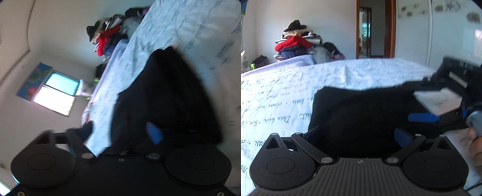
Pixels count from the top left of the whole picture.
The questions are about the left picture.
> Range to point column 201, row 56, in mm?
118 mm, roughly.
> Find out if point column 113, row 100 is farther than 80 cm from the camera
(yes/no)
no
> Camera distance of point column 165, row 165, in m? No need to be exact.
0.05 m from the camera.
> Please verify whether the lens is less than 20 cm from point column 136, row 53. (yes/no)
no
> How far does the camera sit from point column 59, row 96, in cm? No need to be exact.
The camera is 244 cm from point column 59, row 96.
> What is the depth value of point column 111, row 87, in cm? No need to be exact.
About 65 cm from the camera.
